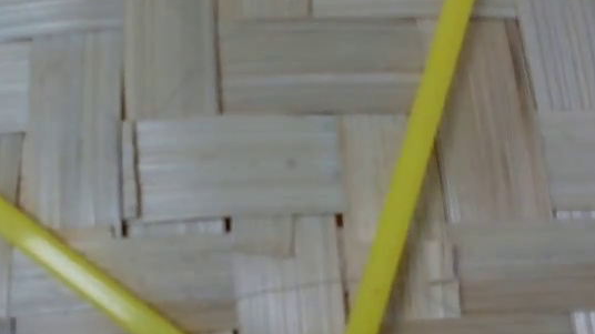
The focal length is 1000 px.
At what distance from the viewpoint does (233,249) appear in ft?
0.423

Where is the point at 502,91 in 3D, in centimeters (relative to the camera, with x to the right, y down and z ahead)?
(2.8, -1.0, 13.6)

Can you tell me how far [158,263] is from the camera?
12.8 centimetres

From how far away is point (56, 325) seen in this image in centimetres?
12.5

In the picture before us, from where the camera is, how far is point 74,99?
135 mm

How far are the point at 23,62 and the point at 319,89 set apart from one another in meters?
0.040

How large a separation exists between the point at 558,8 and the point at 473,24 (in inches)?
0.48

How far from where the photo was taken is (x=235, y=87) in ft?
0.442

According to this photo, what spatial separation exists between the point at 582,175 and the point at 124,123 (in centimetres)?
6.1

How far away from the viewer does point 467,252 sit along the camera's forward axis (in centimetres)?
12.9

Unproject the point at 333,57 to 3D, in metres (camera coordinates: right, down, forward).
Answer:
(0.005, -0.015, 0.136)

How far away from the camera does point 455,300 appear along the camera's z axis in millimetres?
127

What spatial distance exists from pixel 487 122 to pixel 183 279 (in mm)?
45

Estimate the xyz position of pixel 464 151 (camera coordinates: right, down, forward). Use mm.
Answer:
(22, -2, 134)

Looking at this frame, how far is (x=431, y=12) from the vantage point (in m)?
0.139

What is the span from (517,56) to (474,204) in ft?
0.073

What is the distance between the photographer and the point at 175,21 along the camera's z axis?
0.451 ft
